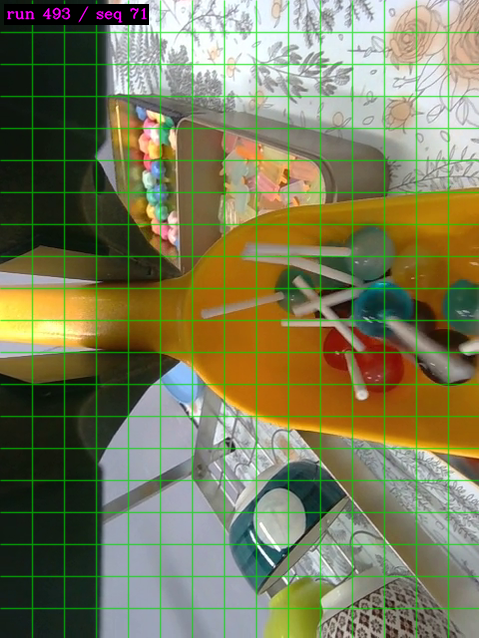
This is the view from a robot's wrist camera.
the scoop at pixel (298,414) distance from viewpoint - 0.10 meters
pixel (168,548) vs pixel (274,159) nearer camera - pixel (274,159)
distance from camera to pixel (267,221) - 0.10 meters
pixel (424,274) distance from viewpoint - 0.10 meters
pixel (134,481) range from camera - 0.67 meters
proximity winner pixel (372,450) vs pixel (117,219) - pixel (117,219)
